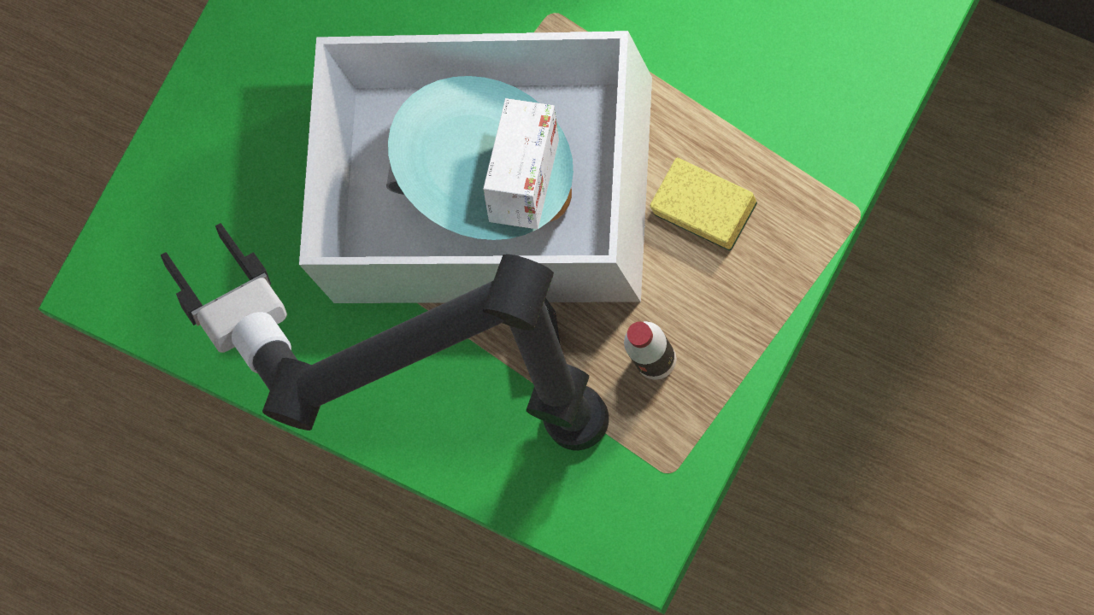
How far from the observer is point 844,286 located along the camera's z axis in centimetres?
563.7

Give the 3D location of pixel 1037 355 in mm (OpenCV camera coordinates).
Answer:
(725, 71, 5547)

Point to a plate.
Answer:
[459,155]

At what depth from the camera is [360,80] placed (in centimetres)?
485.0

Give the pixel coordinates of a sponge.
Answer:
(703, 204)

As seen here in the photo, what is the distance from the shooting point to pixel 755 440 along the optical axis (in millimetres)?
5598

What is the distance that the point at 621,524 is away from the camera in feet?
15.241

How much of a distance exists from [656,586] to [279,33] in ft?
2.990

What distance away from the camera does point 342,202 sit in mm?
4811

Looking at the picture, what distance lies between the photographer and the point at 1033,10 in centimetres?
566.3

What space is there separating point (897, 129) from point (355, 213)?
2.315 feet

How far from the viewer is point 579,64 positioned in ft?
15.566

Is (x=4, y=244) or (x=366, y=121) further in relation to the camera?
(x=4, y=244)

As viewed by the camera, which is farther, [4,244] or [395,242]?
[4,244]

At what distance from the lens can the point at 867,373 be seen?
18.346 ft

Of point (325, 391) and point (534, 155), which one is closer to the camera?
point (325, 391)

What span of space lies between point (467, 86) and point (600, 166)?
0.659ft

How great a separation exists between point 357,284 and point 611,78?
421mm

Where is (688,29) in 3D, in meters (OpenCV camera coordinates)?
(0.182, -0.357, 4.814)
